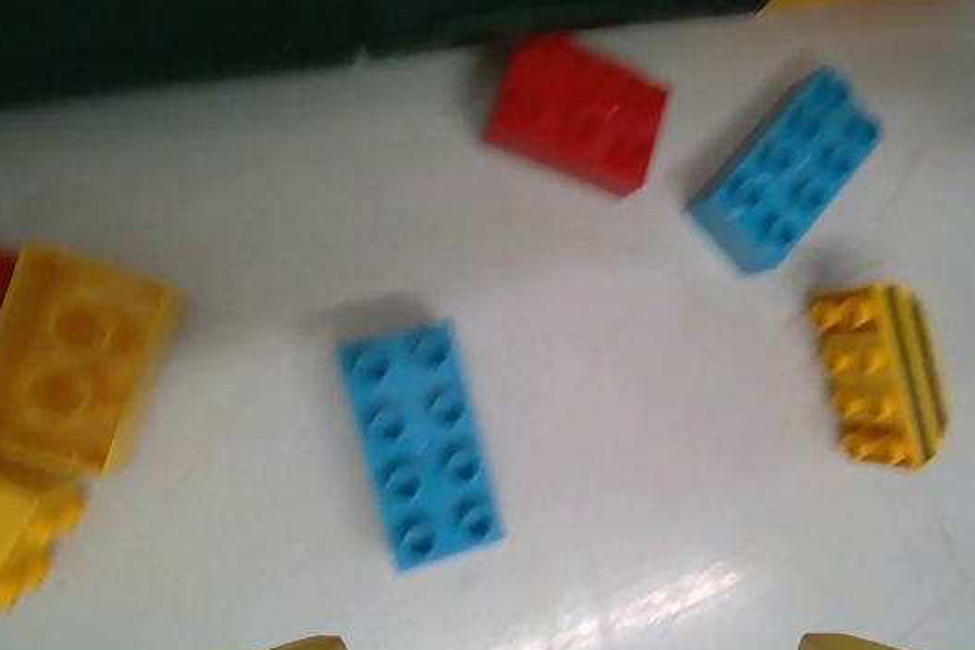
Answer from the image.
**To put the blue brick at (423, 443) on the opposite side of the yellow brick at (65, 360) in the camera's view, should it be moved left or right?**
left

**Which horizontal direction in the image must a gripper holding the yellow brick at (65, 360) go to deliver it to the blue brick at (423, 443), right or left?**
right

